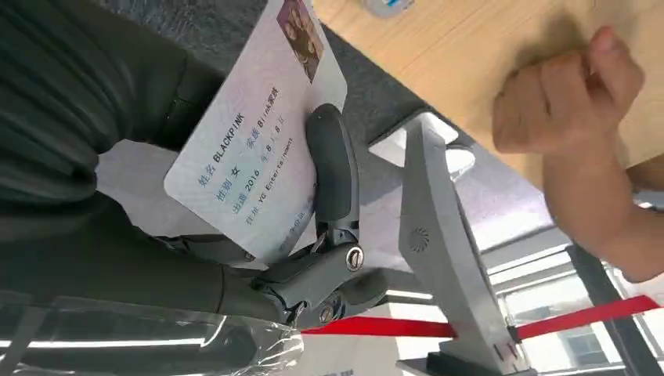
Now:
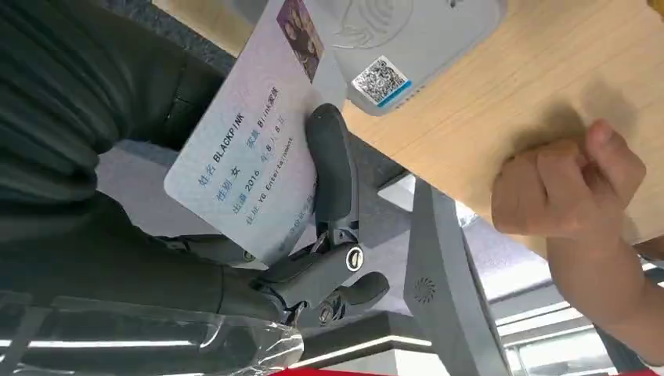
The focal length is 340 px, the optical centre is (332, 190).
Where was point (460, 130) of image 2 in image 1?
[465, 43]
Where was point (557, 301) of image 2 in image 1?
[542, 248]
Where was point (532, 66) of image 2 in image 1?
out of view
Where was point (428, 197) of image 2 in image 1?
[420, 150]
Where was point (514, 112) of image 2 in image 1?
[519, 20]
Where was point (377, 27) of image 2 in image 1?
out of view
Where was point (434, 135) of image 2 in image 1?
[439, 49]
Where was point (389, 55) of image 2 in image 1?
out of view
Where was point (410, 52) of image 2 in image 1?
out of view
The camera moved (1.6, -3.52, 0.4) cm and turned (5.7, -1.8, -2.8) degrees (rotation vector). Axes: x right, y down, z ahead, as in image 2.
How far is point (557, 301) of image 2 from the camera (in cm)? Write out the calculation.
In image 1: (542, 248)
Lens distortion: small
Corrected for the turn = (542, 248) rotated by (-5.7, 1.8, 2.8) degrees = (558, 296)
Disparity in y = 296 - 301 = -5 px, too small to triangulate
Depth ≈ 262.9 cm
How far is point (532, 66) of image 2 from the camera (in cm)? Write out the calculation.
In image 1: out of view, so can't triangulate
Depth ≈ 21.3 cm
